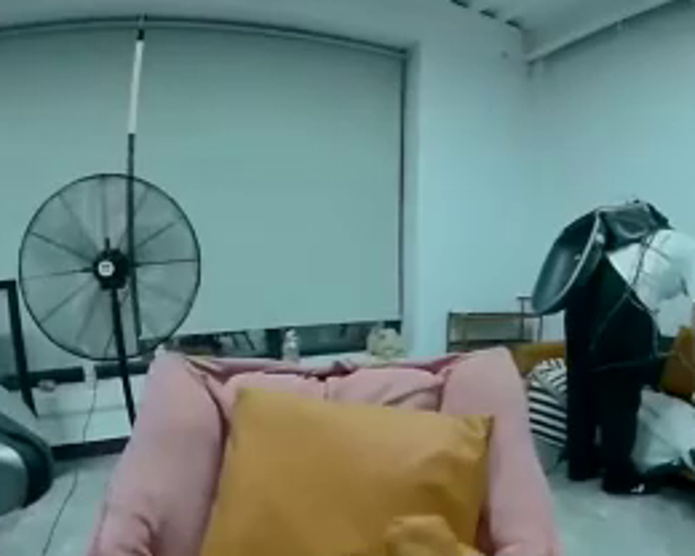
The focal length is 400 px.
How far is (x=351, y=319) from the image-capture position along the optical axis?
9.238ft

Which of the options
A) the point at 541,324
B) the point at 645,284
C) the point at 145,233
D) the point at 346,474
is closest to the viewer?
the point at 346,474

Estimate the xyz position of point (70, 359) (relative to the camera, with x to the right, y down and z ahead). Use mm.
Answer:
(-1662, 411, 2223)

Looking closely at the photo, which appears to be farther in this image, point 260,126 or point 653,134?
point 260,126

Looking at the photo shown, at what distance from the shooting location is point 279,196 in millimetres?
2637

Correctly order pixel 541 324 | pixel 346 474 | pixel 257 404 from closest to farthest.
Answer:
pixel 346 474
pixel 257 404
pixel 541 324

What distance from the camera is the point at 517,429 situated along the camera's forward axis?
509 millimetres

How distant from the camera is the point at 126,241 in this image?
67.52 inches

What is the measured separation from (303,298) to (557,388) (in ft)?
5.556

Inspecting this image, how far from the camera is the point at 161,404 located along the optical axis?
62.0cm

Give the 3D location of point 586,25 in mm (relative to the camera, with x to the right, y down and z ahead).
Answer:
(1501, -1805, 2290)

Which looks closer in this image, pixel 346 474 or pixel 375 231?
pixel 346 474

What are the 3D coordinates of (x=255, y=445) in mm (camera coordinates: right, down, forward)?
(-132, 222, 521)

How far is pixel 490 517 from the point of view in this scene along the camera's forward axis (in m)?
0.440

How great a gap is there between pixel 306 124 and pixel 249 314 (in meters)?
1.270

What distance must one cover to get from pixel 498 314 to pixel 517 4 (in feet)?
7.459

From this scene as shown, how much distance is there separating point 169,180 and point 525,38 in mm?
2735

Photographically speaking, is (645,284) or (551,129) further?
(551,129)

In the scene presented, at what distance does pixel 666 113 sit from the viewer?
188.3 centimetres

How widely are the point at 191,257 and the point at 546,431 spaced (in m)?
2.004

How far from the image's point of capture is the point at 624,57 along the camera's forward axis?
7.055ft

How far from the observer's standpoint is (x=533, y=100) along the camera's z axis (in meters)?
2.935

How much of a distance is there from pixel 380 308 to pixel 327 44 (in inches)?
73.39
